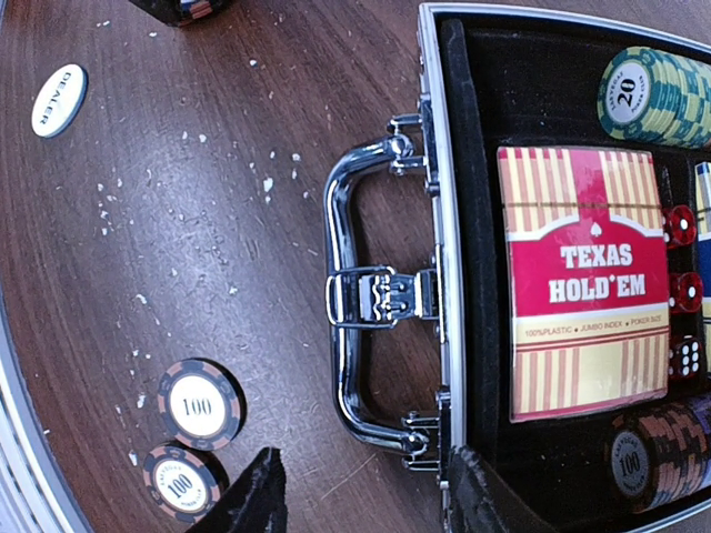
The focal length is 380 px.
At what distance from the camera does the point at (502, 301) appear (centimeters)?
Around 11.2cm.
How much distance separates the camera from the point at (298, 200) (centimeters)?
Around 14.4cm.
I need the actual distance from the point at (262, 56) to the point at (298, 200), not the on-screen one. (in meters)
Around 0.074m.
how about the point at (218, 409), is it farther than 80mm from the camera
Yes.
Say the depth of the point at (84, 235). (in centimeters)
Around 15.2cm.
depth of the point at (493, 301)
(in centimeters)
Around 9.7cm.
